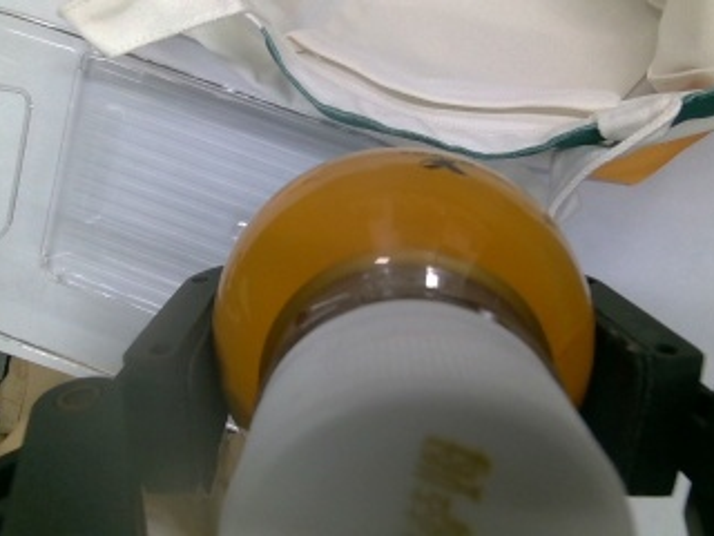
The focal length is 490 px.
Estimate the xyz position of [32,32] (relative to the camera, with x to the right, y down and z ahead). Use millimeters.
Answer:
(-199, -144, 288)

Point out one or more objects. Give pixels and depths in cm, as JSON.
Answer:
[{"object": "orange bottle", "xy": [396, 269], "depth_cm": 7.2}]

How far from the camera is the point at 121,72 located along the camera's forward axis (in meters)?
0.29

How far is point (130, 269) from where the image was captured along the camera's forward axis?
31.5 centimetres

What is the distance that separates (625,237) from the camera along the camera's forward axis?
0.28 meters

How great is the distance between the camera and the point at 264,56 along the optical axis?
21.5cm

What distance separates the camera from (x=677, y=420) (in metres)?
0.08

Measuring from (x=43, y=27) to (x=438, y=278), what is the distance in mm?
331

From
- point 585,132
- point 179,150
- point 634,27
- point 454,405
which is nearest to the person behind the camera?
point 454,405

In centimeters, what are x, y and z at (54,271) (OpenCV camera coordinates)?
(-20.4, 0.2, 32.0)

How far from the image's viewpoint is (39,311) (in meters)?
0.33

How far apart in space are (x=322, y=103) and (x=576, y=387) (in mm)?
144

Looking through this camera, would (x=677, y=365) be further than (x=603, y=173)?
No

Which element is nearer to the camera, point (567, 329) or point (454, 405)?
point (454, 405)

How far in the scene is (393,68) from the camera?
0.889 feet

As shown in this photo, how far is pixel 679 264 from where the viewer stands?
0.937 ft

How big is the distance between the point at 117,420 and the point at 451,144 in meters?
0.15

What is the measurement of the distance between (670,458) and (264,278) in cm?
7.0
